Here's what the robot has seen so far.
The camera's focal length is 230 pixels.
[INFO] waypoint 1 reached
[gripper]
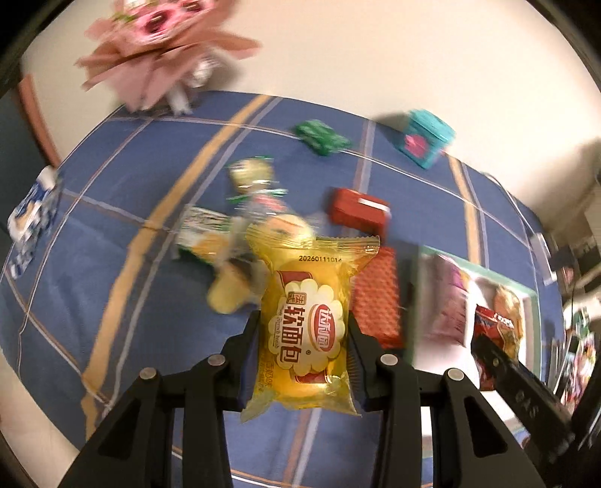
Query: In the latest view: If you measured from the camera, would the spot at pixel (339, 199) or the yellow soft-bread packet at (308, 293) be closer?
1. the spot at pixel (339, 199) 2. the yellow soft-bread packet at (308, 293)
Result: 2.
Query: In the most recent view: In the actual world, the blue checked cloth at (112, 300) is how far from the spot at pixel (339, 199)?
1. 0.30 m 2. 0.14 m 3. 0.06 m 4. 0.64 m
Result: 1.
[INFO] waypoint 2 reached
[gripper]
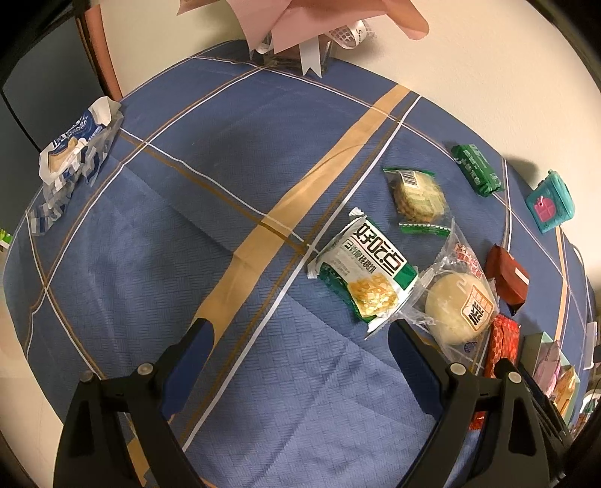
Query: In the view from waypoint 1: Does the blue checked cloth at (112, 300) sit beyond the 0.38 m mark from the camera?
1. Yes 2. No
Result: 2.
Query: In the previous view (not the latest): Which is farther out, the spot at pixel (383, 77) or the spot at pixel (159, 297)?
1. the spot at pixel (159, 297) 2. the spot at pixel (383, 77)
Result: 2.
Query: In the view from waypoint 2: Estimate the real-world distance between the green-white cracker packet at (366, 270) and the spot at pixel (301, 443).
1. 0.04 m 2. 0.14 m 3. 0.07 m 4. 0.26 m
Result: 2.
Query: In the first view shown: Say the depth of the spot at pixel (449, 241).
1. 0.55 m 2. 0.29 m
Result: 2.
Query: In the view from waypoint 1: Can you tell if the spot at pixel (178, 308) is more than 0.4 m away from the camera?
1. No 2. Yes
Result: 1.
